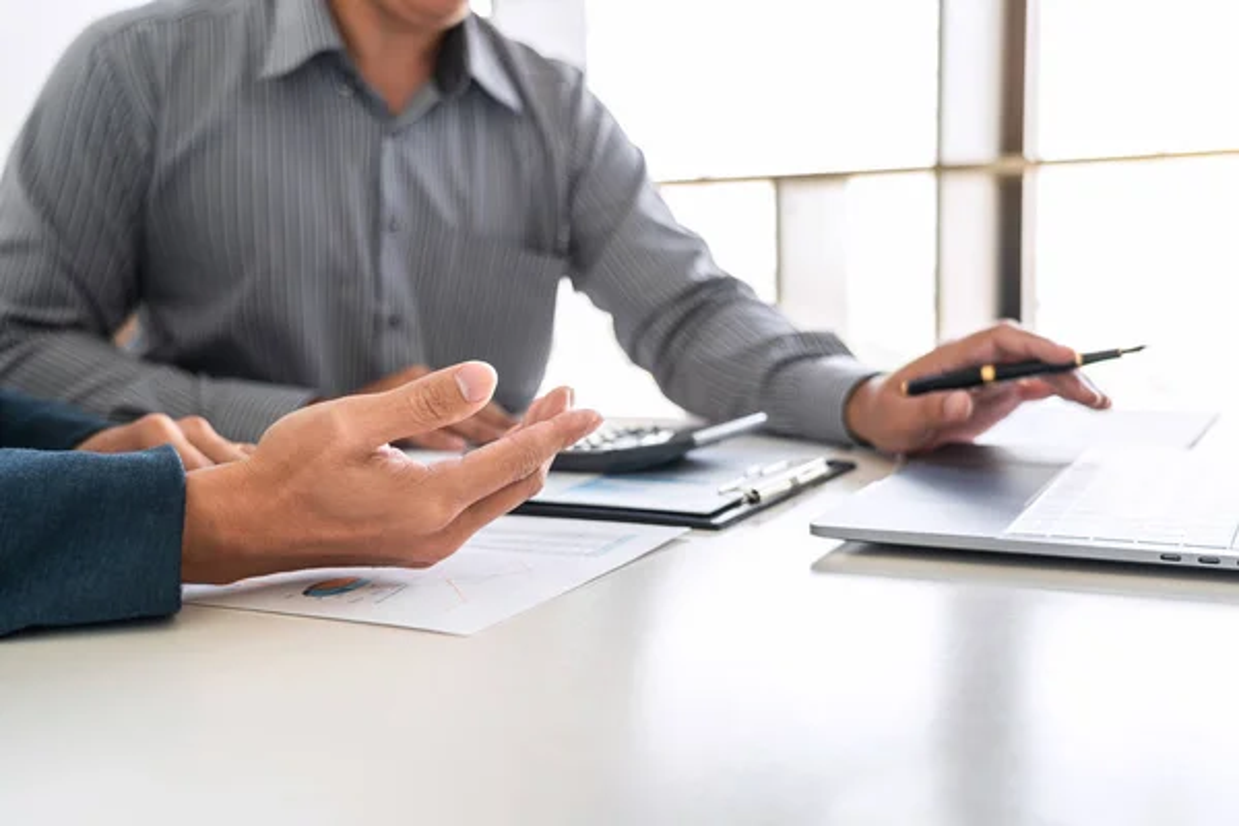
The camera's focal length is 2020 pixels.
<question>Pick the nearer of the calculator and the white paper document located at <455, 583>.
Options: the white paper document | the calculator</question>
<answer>the white paper document</answer>
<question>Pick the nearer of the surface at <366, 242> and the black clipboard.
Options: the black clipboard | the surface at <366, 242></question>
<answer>the black clipboard</answer>
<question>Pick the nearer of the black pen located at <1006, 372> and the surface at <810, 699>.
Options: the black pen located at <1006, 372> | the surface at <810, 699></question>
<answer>the surface at <810, 699></answer>
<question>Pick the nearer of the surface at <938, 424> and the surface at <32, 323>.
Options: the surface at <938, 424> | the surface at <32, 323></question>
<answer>the surface at <938, 424></answer>
